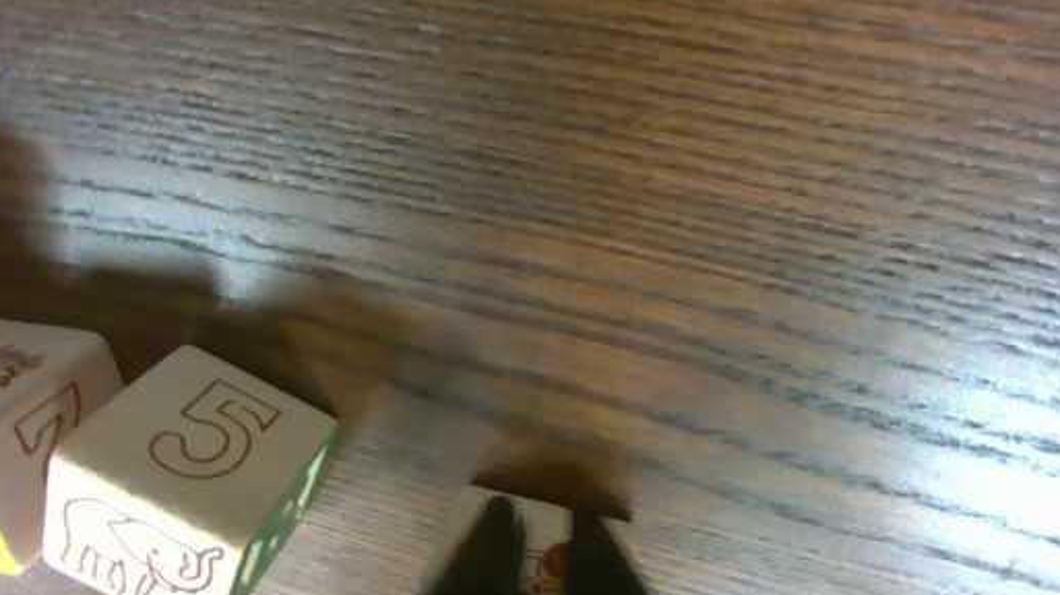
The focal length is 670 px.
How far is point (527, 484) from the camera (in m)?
0.12
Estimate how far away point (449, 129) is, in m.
0.09
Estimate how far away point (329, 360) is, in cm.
11.5
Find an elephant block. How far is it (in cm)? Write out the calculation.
Position in the image: (186, 472)
Endpoints: (77, 434), (285, 538)
Apparent size = sqrt((285 - 77)^2 + (538 - 434)^2) = 233 px
Real size: about 3.5 cm
Depth = focal length * real size / apparent size = 670 * 3.5 / 233 = 10.1 cm
